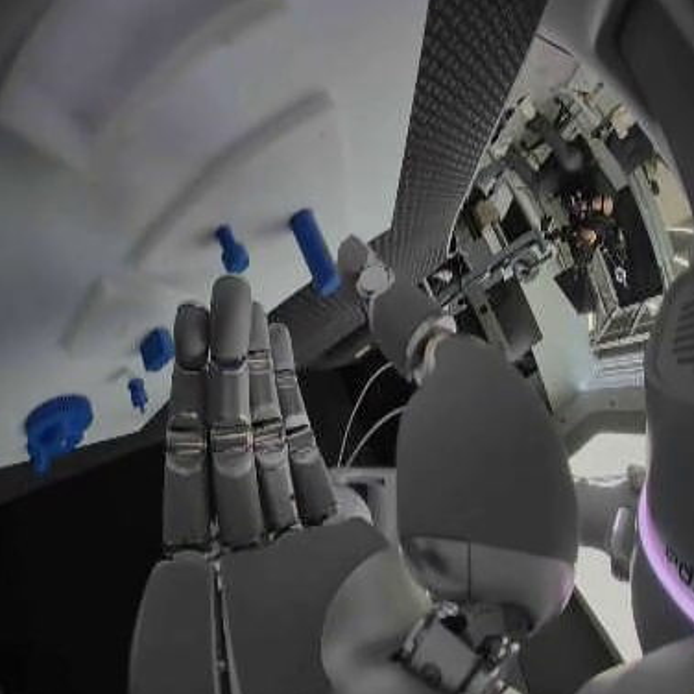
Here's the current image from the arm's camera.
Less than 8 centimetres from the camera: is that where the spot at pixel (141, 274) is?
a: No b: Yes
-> a
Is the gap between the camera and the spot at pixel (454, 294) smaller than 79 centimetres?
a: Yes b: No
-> b
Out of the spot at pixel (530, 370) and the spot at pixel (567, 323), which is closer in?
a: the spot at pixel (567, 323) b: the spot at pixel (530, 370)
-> a
